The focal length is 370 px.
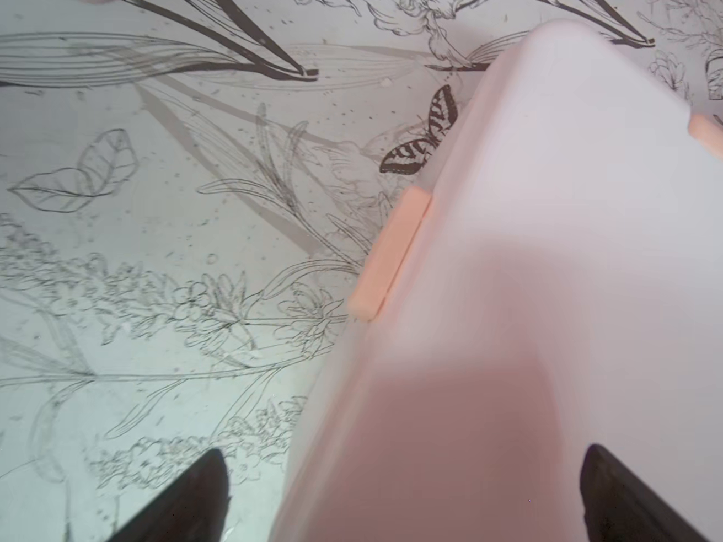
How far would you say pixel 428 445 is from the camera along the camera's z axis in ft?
0.347

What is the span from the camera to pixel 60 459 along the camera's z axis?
0.731ft

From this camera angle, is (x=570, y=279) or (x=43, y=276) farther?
(x=43, y=276)

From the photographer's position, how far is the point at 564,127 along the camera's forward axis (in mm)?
120

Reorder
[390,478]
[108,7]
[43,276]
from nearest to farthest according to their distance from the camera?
[390,478] < [43,276] < [108,7]

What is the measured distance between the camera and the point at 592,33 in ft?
0.415

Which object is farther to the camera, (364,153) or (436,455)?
(364,153)

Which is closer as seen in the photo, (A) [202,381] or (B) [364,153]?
(A) [202,381]

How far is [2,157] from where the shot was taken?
23.8cm

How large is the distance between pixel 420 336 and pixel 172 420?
0.188 m

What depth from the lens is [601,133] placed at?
0.400ft

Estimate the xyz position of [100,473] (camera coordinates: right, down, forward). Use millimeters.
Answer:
(-141, 103, 225)

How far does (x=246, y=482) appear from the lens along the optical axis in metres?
0.234

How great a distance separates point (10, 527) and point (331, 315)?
0.188m

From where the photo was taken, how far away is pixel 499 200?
0.374 ft

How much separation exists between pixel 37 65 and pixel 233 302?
0.179 metres

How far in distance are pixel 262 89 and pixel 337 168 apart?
73 mm

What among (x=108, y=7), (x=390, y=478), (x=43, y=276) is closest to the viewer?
(x=390, y=478)

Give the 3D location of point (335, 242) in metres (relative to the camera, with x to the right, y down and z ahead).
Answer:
(-0.017, -0.019, 0.260)

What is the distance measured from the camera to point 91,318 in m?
0.234

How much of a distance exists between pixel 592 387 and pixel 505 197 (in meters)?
0.062

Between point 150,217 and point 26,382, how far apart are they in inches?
4.05

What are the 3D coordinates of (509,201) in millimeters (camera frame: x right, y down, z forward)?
(48, -21, 114)
